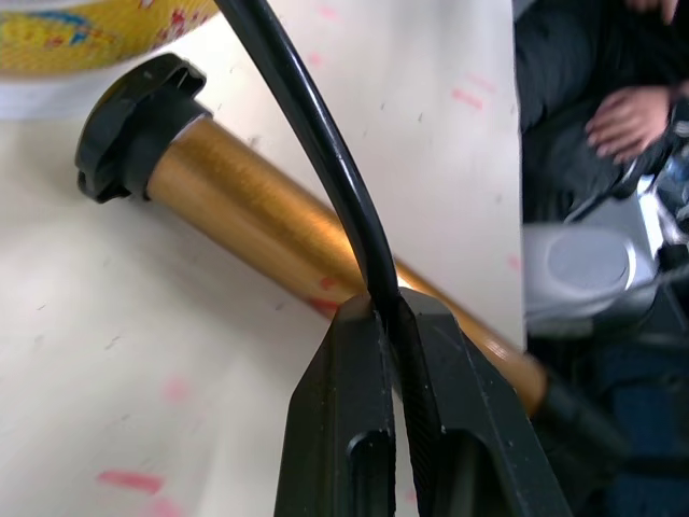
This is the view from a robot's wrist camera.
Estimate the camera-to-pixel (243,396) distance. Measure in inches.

approx. 4.8 inches

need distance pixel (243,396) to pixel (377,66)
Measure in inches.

approx. 6.4 inches

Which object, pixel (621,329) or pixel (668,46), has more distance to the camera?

pixel (668,46)

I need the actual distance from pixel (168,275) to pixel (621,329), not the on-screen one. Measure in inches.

approx. 12.9 inches

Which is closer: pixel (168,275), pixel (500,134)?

pixel (168,275)

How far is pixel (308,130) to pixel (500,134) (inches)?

approx. 7.3 inches

